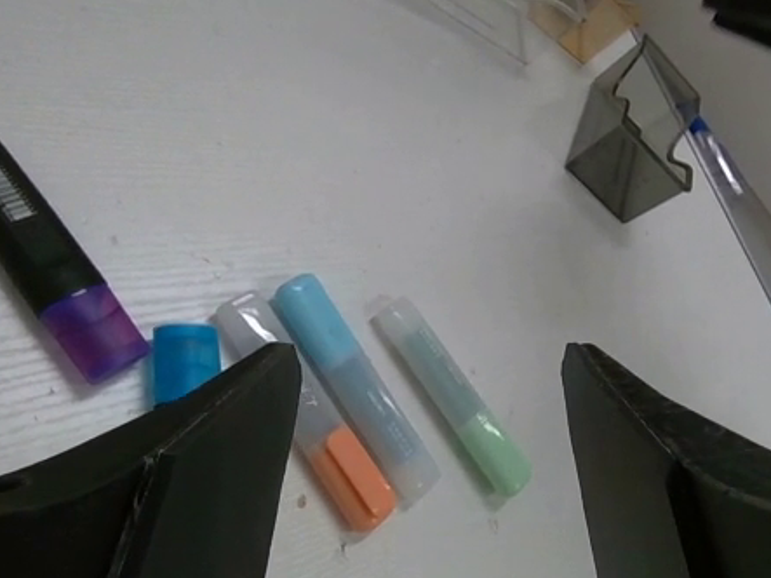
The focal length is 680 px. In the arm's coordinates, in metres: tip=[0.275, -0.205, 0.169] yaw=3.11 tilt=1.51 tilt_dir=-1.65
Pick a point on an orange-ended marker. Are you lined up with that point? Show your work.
Orange-ended marker: at (348, 472)
Where the gripper would land if lowered straight down: (177, 517)
Gap right in the image ≈ 0.063 m
Gap up in the image ≈ 0.025 m
Image right, in the arm's axes = (cos(yaw), sin(yaw)) = (cos(3.11), sin(3.11)) = (-1.000, 0.032)
Image up, in the arm's axes = (-sin(yaw), cos(yaw)) = (-0.032, -1.000)
Move = gap right × image right + gap up × image up = 0.063 × (-1.000, 0.032) + 0.025 × (-0.032, -1.000) = (-0.064, -0.023) m
Target = tip + move = (0.275, -0.205) + (-0.064, -0.023) = (0.211, -0.228) m
Length of the move = √((-0.064)² + (-0.023)²) = 0.068 m
Lined up (within 0.02 m)? 0.068 ≥ 0.02, so no
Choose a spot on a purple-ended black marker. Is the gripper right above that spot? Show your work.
Purple-ended black marker: at (42, 258)
Where the gripper would land if lowered straight down: (177, 517)
Gap right in the image ≈ -0.073 m
Gap up in the image ≈ 0.077 m
Image right, in the arm's axes = (cos(yaw), sin(yaw)) = (cos(3.11), sin(3.11)) = (-1.000, 0.032)
Image up, in the arm's axes = (-sin(yaw), cos(yaw)) = (-0.032, -1.000)
Move = gap right × image right + gap up × image up = -0.073 × (-1.000, 0.032) + 0.077 × (-0.032, -1.000) = (0.071, -0.079) m
Target = tip + move = (0.275, -0.205) + (0.071, -0.079) = (0.346, -0.284) m
Length of the move = √(0.071² + (-0.079)²) = 0.106 m
Lined up (within 0.02 m)? 0.106 ≥ 0.02, so no
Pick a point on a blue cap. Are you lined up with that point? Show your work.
Blue cap: at (185, 349)
Where the gripper would land if lowered straight down: (177, 517)
Gap right in the image ≈ -0.016 m
Gap up in the image ≈ 0.059 m
Image right, in the arm's axes = (cos(yaw), sin(yaw)) = (cos(3.11), sin(3.11)) = (-1.000, 0.032)
Image up, in the arm's axes = (-sin(yaw), cos(yaw)) = (-0.032, -1.000)
Move = gap right × image right + gap up × image up = -0.016 × (-1.000, 0.032) + 0.059 × (-0.032, -1.000) = (0.014, -0.060) m
Target = tip + move = (0.275, -0.205) + (0.014, -0.060) = (0.289, -0.265) m
Length of the move = √(0.014² + (-0.060)²) = 0.062 m
Lined up (within 0.02 m)? 0.062 ≥ 0.02, so no
